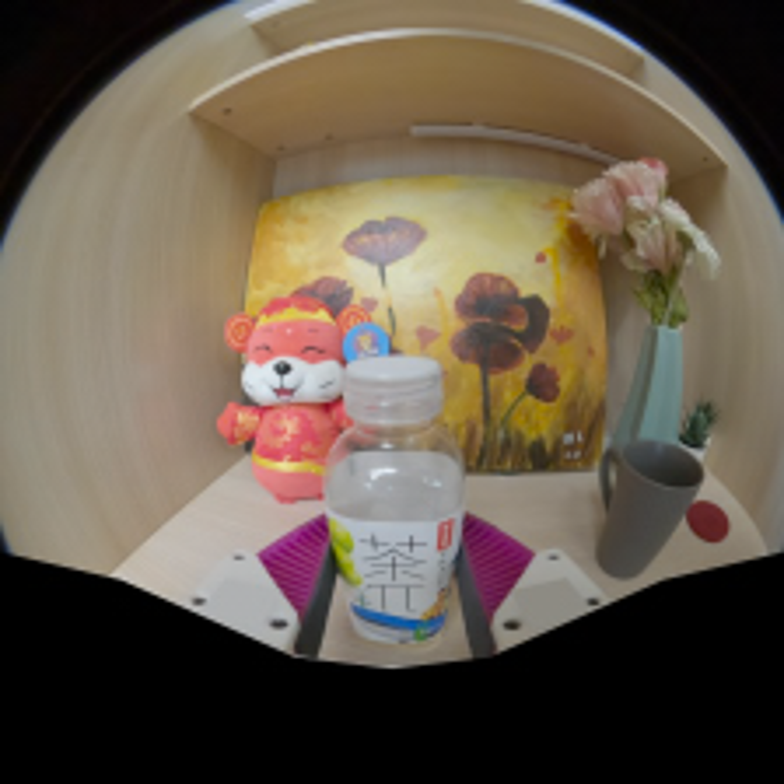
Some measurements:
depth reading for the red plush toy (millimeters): 276
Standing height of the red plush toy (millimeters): 211
